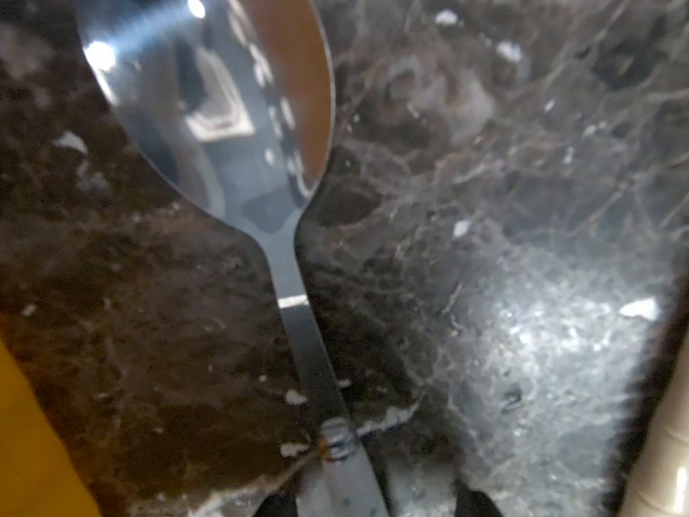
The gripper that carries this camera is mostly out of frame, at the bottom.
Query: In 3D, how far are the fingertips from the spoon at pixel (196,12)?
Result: Distance is 9.8 centimetres.
